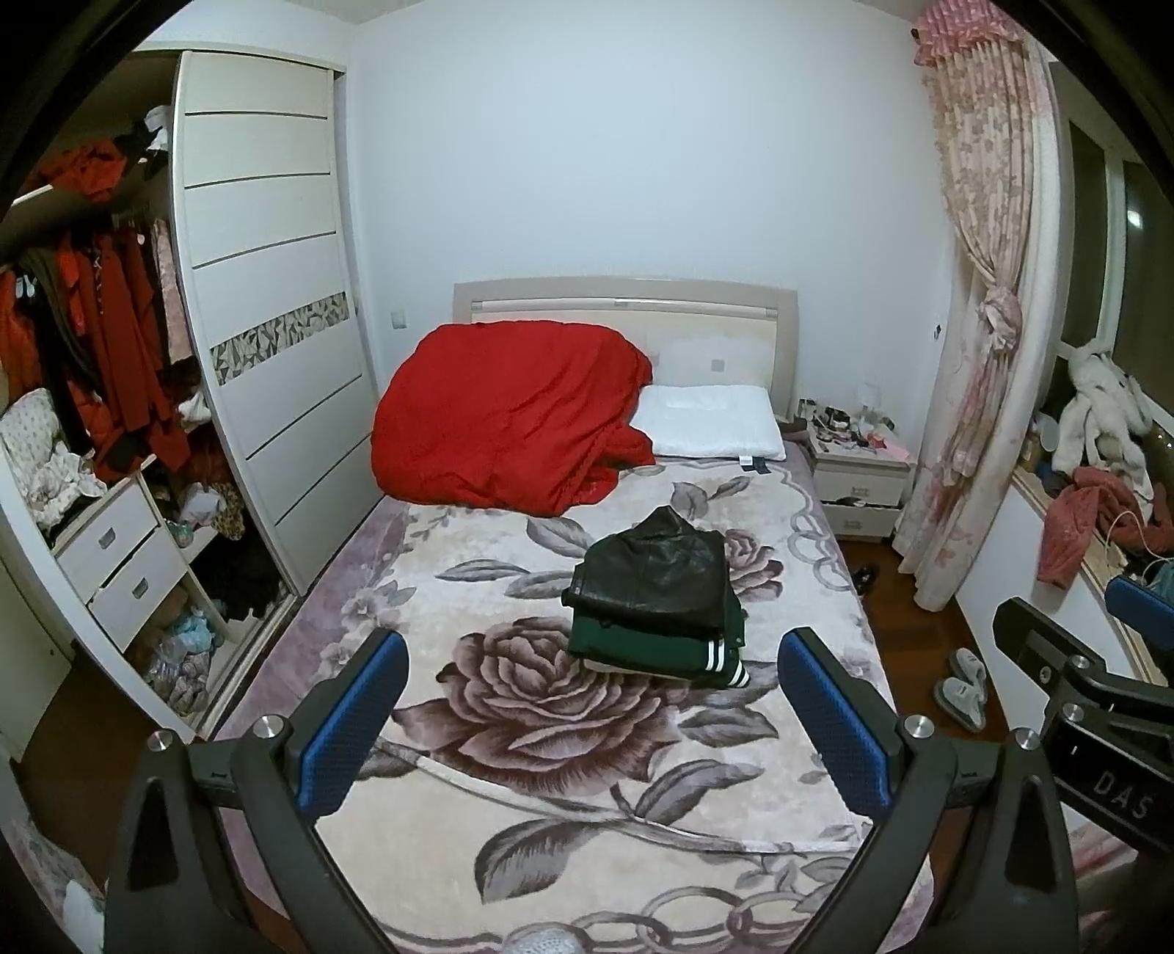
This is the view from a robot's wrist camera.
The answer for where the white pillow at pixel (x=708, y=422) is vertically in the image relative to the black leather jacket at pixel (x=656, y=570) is up.
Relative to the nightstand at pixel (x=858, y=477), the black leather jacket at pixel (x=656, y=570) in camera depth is closer.
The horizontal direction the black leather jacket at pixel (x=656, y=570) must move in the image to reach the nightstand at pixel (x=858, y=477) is right.
